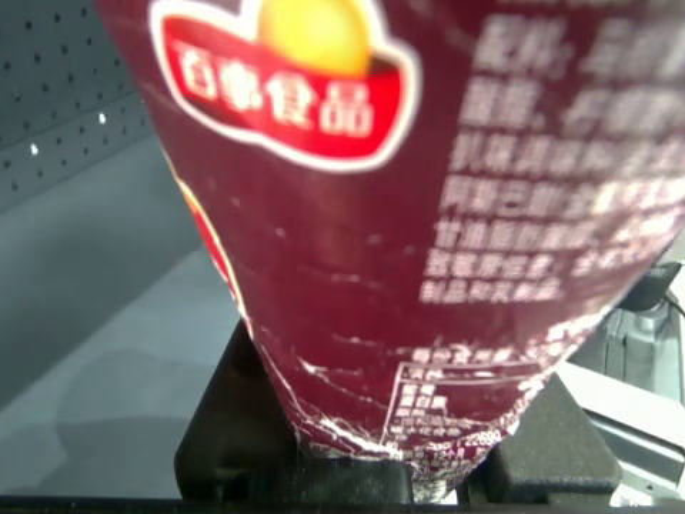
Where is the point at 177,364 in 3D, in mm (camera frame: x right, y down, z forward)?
(-111, 72, 312)

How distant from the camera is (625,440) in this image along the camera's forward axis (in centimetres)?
32.4

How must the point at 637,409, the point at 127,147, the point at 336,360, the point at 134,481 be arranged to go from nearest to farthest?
the point at 336,360 → the point at 134,481 → the point at 637,409 → the point at 127,147

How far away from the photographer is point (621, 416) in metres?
0.335

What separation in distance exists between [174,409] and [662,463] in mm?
324

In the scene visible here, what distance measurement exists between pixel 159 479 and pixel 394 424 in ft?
0.813

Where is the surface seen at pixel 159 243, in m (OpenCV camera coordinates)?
(-0.152, -0.011, 0.385)

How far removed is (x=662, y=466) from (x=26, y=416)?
0.404 m

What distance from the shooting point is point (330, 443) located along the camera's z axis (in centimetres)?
6.7

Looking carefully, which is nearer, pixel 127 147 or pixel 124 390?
pixel 124 390

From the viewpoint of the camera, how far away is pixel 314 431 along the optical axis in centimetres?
6.6

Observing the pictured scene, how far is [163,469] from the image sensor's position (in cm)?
26.1

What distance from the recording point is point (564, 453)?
69 mm

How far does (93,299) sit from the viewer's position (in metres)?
0.329

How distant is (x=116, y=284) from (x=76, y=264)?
0.034 metres

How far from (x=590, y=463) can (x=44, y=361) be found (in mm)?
315

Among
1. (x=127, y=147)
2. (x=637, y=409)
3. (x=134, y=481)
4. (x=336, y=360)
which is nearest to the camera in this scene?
(x=336, y=360)

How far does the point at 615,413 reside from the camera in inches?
13.22

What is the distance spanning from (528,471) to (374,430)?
0.078 ft

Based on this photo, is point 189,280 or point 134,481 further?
point 189,280

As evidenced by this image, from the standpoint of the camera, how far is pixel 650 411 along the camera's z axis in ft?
1.126

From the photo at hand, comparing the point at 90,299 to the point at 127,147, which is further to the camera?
the point at 127,147

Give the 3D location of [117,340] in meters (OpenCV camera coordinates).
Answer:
(-0.152, 0.056, 0.312)
